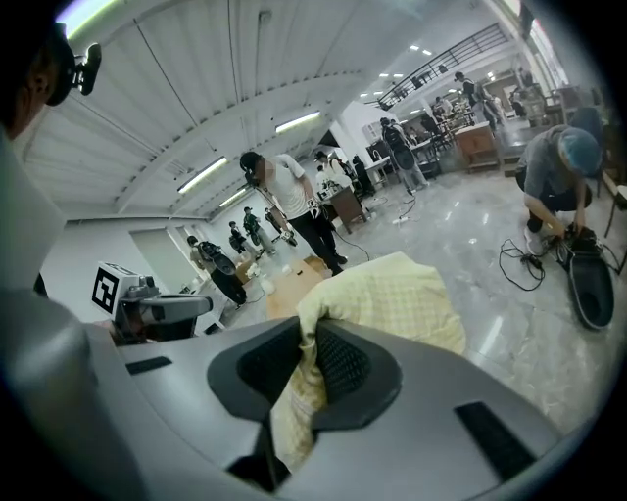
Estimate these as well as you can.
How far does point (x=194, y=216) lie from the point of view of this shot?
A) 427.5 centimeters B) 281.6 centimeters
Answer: A
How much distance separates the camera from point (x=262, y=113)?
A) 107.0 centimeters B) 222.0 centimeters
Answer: B
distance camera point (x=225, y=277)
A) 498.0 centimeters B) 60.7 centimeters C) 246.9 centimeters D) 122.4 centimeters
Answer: C
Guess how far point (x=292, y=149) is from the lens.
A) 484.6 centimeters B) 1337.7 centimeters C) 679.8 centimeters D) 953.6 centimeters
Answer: A
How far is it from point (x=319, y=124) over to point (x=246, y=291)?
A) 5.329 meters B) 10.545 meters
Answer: A
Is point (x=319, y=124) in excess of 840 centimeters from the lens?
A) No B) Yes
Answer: A
